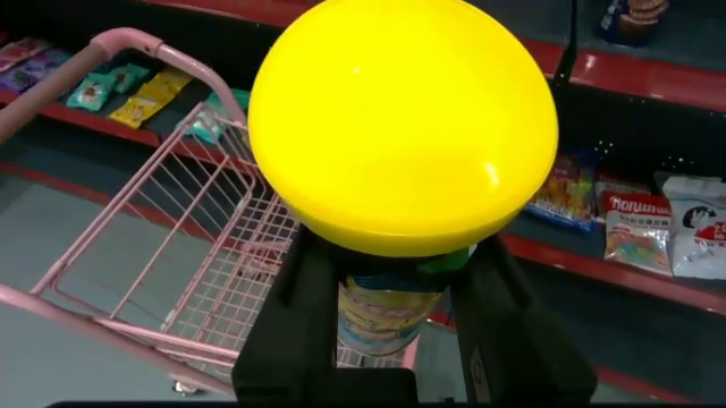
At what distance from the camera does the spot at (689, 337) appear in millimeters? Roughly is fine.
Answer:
Close to 1067mm.
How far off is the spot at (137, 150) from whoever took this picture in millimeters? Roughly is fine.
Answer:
Roughly 1514mm.
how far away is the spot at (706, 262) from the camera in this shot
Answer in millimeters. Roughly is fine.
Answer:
733mm from the camera.
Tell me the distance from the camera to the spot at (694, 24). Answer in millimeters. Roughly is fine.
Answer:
That's 491mm.
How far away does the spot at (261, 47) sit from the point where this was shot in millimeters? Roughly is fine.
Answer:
969mm, roughly.
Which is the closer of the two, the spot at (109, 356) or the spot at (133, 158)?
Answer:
Looks like the spot at (109, 356).
